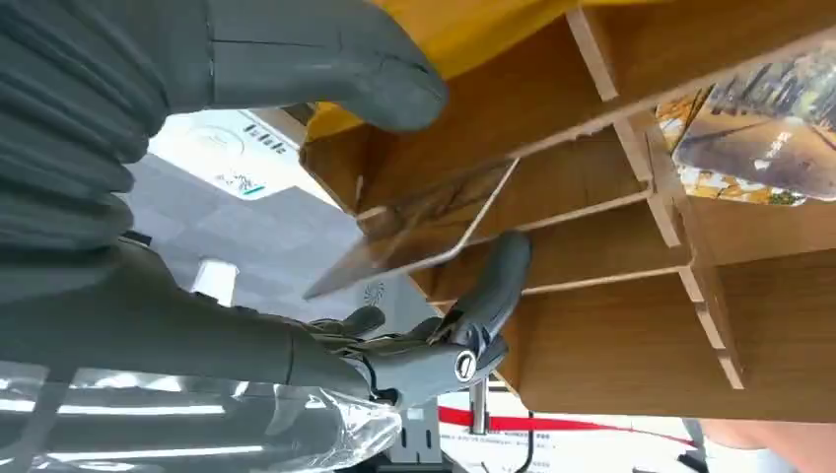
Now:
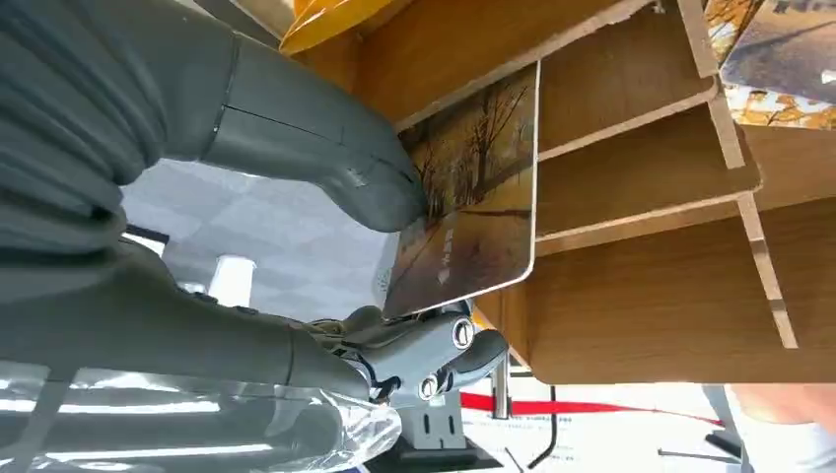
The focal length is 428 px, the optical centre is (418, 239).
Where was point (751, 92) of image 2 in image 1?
[700, 171]
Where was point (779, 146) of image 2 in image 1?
[724, 215]
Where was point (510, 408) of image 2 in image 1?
[487, 423]
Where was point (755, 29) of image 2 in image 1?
[697, 125]
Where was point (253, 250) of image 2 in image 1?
[236, 255]
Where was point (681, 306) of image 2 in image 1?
[639, 351]
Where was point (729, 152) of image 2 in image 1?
[667, 235]
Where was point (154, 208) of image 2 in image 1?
[137, 209]
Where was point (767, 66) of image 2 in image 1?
[710, 154]
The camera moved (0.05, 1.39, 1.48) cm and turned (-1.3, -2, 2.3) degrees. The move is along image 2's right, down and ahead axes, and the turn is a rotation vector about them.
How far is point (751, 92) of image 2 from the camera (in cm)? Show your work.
In image 1: (700, 171)
Lens distortion: small
With the camera's turn undone = (700, 171) rotated by (1.3, 2, -2.3) degrees = (720, 147)
Parallax in y = 147 − 92 = 55 px
Pixels from centre = 147 − 239 = -92 px
Depth = (focal length × move down − pixels from centre × move ahead) / parallax = (428 × 1.39 − (-92) × 1.48) / 55 = (594.92 − (-136.16)) / 55 = 731.08 / 55 = 13.3 cm
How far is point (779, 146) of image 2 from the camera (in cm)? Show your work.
In image 1: (724, 215)
Lens distortion: small
With the camera's turn undone = (724, 215) rotated by (1.3, 2, -2.3) degrees = (746, 192)
Parallax in y = 192 − 146 = 46 px
Pixels from centre = 192 − 239 = -47 px
Depth = (focal length × move down − pixels from centre × move ahead) / parallax = (428 × 1.39 − (-47) × 1.48) / 46 = (594.92 − (-69.56)) / 46 = 664.48 / 46 = 14.4 cm
